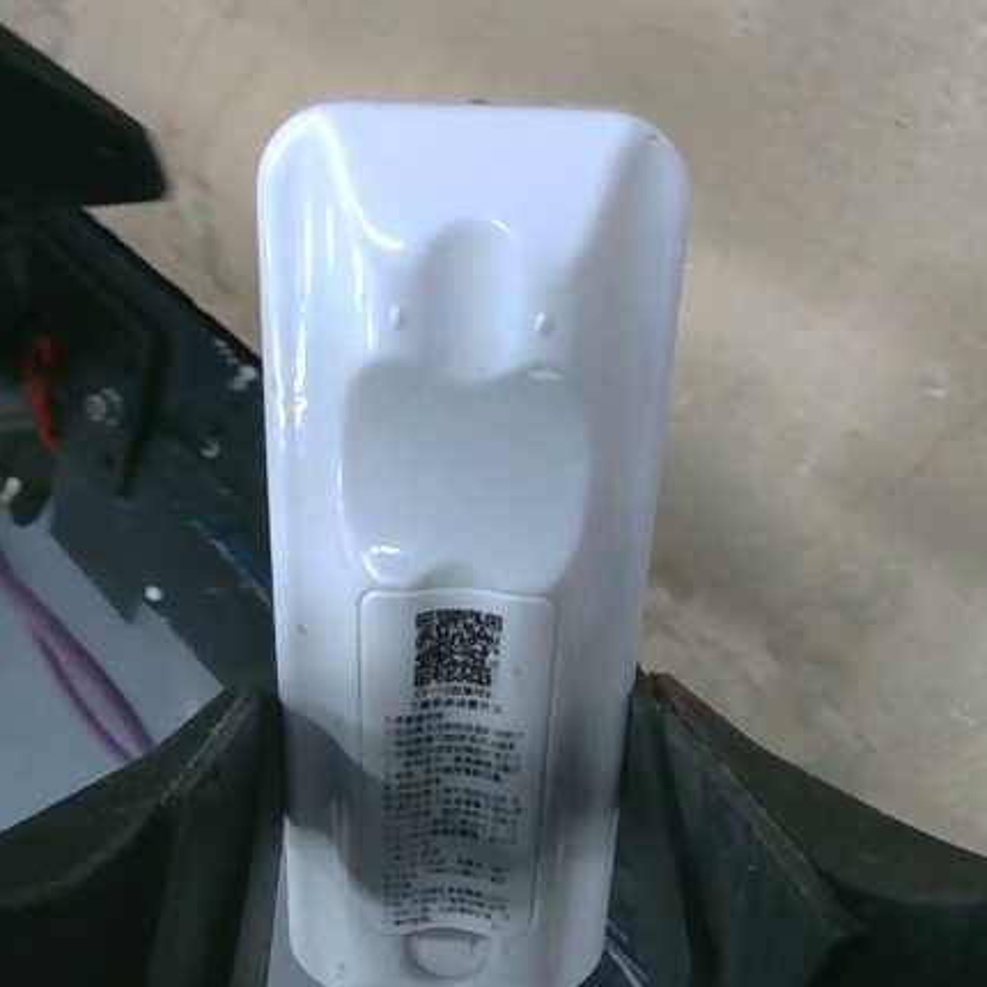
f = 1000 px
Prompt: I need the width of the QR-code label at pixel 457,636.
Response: 1.0 cm

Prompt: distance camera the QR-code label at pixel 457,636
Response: 12.3 cm

